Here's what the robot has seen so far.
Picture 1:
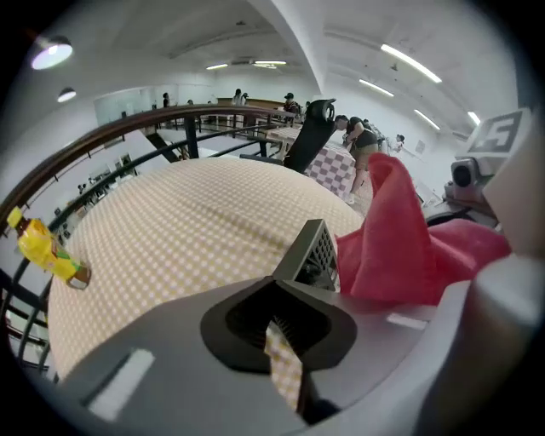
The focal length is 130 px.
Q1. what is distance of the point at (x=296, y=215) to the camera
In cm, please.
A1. 36.0

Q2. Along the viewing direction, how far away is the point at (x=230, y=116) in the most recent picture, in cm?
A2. 323.6

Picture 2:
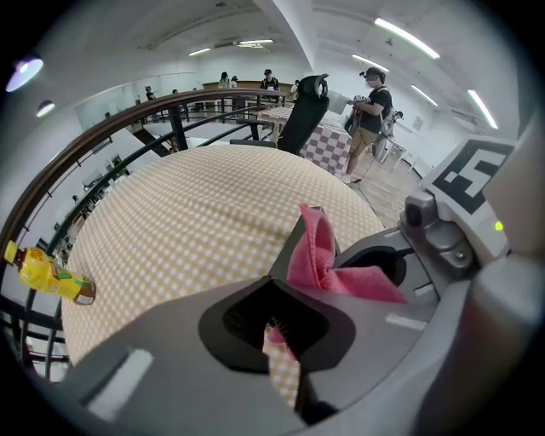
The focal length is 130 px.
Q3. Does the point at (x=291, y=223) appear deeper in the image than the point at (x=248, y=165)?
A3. No.

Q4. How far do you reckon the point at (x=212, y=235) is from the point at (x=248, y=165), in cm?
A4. 27.6

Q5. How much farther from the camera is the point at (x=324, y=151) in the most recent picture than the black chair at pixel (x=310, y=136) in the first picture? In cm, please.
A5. 42.9

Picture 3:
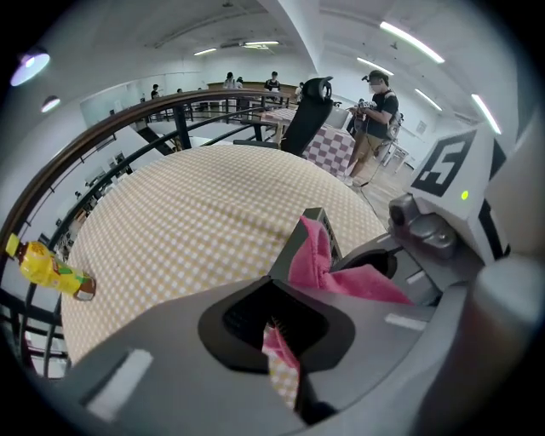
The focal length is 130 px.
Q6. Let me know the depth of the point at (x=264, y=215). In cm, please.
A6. 30.1

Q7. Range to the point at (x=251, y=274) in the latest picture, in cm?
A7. 22.0

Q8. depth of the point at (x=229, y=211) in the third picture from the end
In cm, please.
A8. 32.5

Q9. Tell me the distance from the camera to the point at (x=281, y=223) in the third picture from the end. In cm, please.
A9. 32.9

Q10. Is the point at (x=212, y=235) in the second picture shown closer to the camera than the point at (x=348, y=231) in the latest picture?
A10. Yes.

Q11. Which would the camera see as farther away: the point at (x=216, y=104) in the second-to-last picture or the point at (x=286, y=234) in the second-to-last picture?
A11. point at (x=216, y=104) in the second-to-last picture

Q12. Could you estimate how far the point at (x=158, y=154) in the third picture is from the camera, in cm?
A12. 255.2

